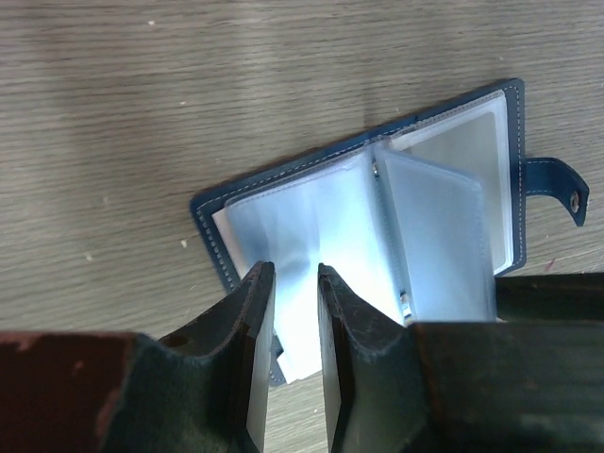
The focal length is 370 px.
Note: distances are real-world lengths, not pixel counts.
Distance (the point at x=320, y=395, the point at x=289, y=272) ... 8.7 cm
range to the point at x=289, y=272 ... 15.7 cm
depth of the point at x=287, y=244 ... 15.2 cm
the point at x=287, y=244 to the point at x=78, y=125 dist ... 8.5 cm
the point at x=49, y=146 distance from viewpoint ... 12.1 cm
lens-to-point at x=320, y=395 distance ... 20.2 cm
